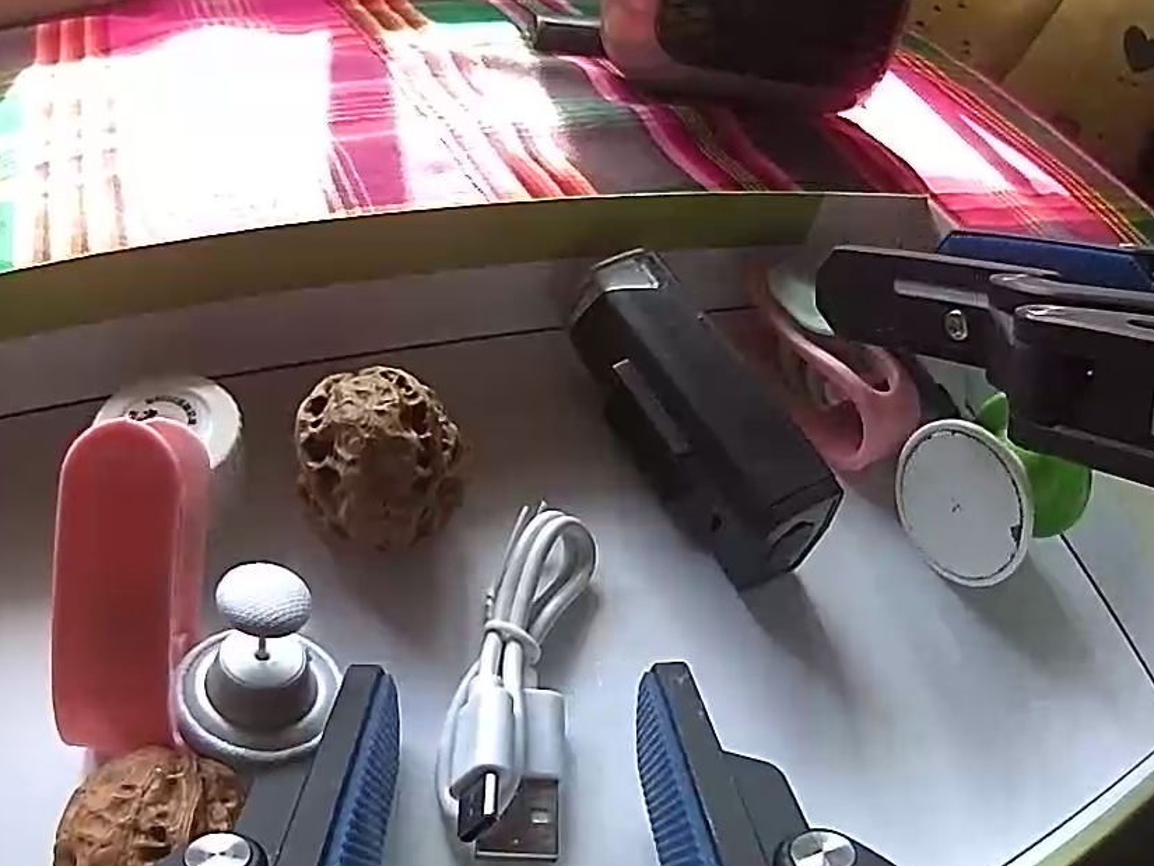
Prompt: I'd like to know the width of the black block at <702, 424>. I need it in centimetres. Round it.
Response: 3 cm

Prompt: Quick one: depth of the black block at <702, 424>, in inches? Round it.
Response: 6 in

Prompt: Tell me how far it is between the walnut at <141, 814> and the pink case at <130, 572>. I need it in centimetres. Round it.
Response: 3 cm

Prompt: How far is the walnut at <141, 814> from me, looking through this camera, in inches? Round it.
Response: 4 in

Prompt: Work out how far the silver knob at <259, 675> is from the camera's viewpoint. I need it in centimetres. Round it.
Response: 11 cm

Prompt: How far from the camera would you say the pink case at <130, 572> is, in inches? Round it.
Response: 4 in

